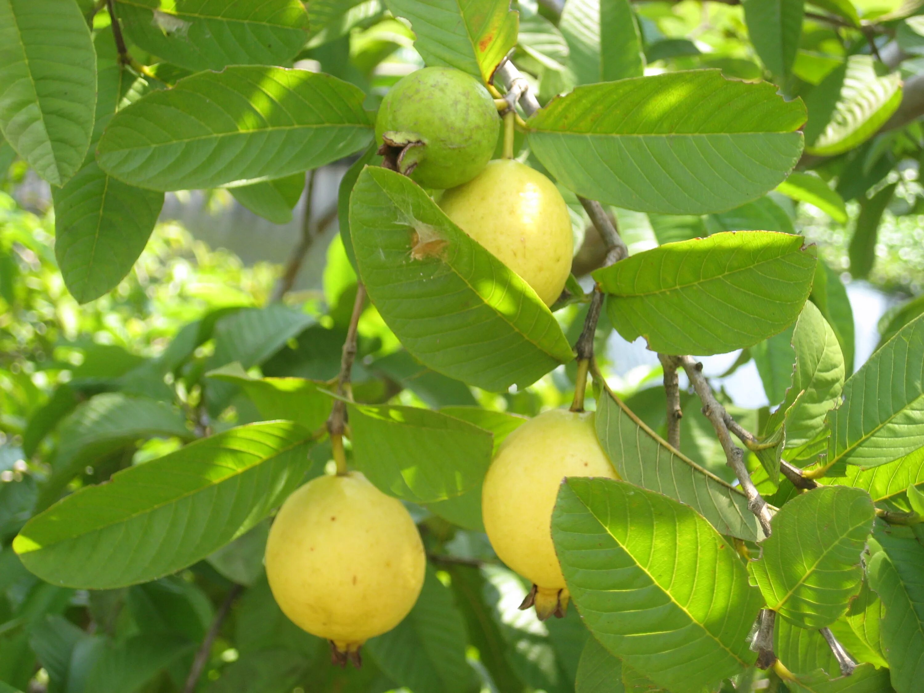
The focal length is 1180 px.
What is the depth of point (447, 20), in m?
0.434
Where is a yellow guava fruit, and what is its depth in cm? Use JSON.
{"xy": [537, 494], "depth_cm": 41.0}
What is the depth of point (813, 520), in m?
0.371
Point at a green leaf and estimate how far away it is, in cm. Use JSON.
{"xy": [165, 508], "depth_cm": 44.7}
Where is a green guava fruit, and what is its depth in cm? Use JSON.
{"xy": [438, 127], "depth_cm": 40.3}
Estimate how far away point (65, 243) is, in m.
0.489
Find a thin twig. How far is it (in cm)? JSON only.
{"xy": [344, 383], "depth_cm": 47.1}
